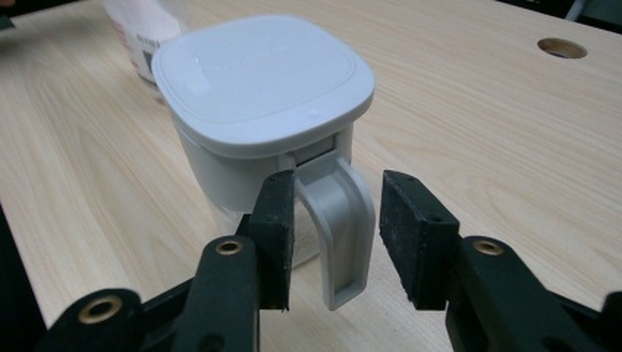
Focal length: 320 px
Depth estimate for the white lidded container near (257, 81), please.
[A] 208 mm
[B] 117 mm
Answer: B
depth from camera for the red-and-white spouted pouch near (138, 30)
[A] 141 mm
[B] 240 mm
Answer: B
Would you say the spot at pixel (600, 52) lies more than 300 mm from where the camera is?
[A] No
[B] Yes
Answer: B
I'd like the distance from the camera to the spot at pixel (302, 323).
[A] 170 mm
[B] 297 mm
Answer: A
